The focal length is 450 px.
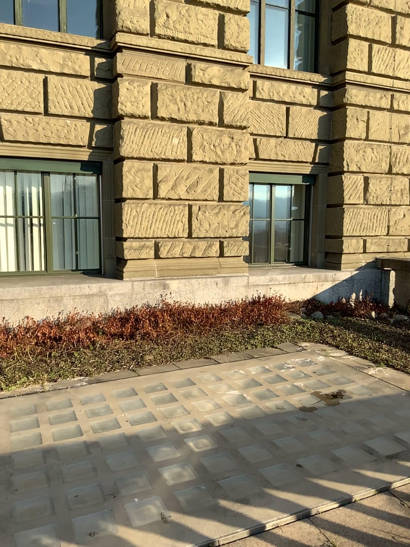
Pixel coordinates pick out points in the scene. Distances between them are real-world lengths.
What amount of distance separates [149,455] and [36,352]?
2.27 m

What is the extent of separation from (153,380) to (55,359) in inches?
43.4

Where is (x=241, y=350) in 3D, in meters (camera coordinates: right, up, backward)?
(0.39, -0.87, -4.73)

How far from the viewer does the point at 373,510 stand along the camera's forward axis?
84.7 inches

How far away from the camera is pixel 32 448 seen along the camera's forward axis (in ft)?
9.00

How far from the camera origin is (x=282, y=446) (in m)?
2.70

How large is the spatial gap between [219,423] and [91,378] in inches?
57.2

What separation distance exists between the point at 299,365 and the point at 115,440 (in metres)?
1.98

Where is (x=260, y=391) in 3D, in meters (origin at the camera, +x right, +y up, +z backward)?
(0.44, -0.97, -3.55)

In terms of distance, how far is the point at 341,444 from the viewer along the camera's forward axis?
8.96ft

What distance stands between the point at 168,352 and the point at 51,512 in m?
2.59

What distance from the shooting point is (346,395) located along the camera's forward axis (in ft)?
11.4

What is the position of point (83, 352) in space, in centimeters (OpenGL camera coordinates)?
(-122, -86, -456)

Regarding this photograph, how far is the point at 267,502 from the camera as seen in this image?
2.18m

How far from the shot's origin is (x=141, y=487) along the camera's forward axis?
7.59ft

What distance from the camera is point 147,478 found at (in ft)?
7.85

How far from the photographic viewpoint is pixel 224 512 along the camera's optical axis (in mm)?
2111
